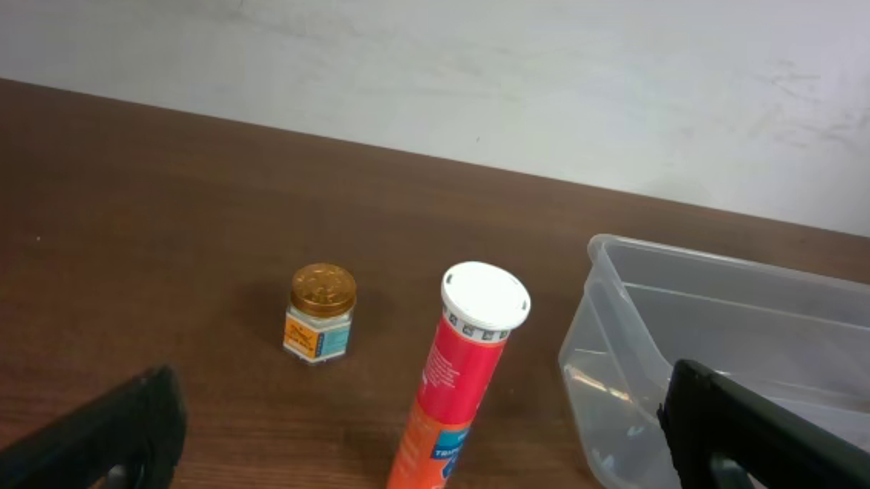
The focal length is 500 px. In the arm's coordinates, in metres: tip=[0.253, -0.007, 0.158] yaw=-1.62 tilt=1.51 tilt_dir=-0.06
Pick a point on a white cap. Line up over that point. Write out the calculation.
White cap: at (483, 294)
Going straight down, the gripper lands: below the image
Offset right in the image ≈ 0.029 m
Offset up in the image ≈ 0.078 m
Image right, in the arm's axes = (cos(yaw), sin(yaw)) = (cos(-1.62), sin(-1.62)) = (-0.049, -0.999)
Image up, in the arm's axes = (-sin(yaw), cos(yaw)) = (0.999, -0.049)
Move = offset right × image right + offset up × image up = 0.029 × (-0.049, -0.999) + 0.078 × (0.999, -0.049) = (0.077, -0.033) m
New position = tip + move = (0.253, -0.007) + (0.077, -0.033) = (0.330, -0.040) m
Length of the move = √(0.077² + (-0.033)²) = 0.084 m
Lined up before the move (within 0.02 m)? 0.084 ≥ 0.02, so no
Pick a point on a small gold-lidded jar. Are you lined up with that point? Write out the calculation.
Small gold-lidded jar: at (323, 283)
Going straight down, the gripper lands: below the image
Offset right in the image ≈ -0.037 m
Offset up in the image ≈ 0.174 m
Image right, in the arm's axes = (cos(yaw), sin(yaw)) = (cos(-1.62), sin(-1.62)) = (-0.049, -0.999)
Image up, in the arm's axes = (-sin(yaw), cos(yaw)) = (0.999, -0.049)
Move = offset right × image right + offset up × image up = -0.037 × (-0.049, -0.999) + 0.174 × (0.999, -0.049) = (0.176, 0.028) m
New position = tip + move = (0.253, -0.007) + (0.176, 0.028) = (0.429, 0.021) m
Length of the move = √(0.176² + 0.028²) = 0.178 m
Lined up (within 0.02 m)? 0.178 ≥ 0.02, so no
